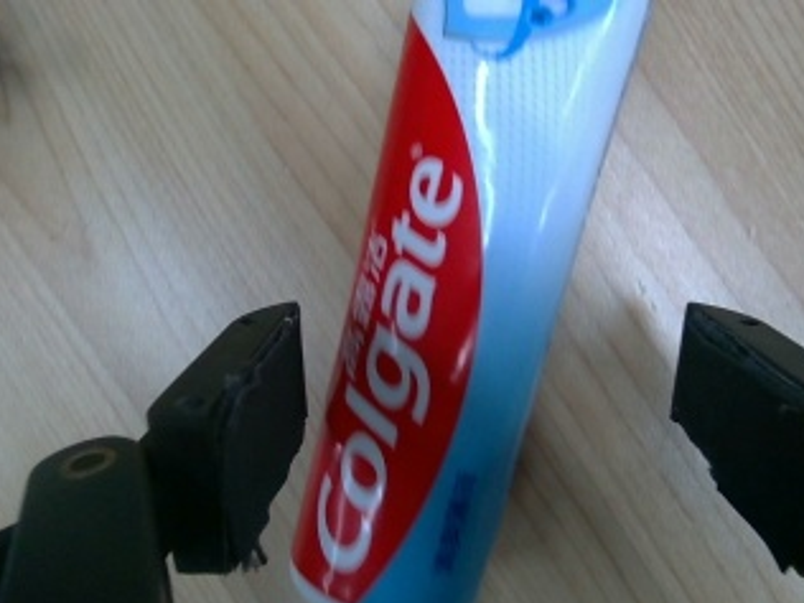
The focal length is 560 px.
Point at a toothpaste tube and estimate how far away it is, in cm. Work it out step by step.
Pixel: (515, 64)
Endpoints: (358, 276), (552, 319)
Size in pixels = sqrt((552 - 358)**2 + (319 - 276)**2) = 199 px
Real size ~ 3.6 cm
Depth = focal length * real size / size in pixels = 560 * 3.6 / 199 = 10.1 cm
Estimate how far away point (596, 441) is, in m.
0.12
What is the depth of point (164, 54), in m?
0.13
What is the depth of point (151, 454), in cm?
6.4
